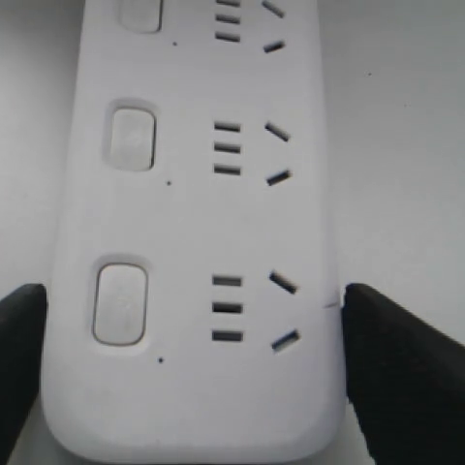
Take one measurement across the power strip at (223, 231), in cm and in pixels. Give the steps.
Real size ≈ 6.8 cm
Edge pixels: (60, 231), (329, 231)
Apparent size = 329 - 60 = 269 px
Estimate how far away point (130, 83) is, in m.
0.13
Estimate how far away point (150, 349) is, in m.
0.11
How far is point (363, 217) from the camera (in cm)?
15.8
